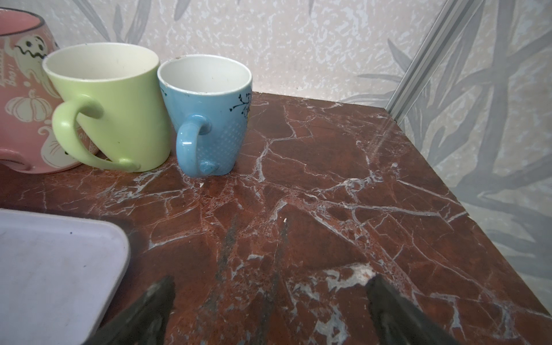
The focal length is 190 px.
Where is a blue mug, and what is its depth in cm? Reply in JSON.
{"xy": [204, 83], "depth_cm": 20.9}
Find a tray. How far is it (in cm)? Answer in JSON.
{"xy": [64, 256], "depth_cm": 15.4}
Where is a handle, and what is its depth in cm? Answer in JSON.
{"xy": [196, 126], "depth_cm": 14.4}
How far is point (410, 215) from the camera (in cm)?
23.6
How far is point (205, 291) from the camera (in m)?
0.15
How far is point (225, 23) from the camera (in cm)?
35.3
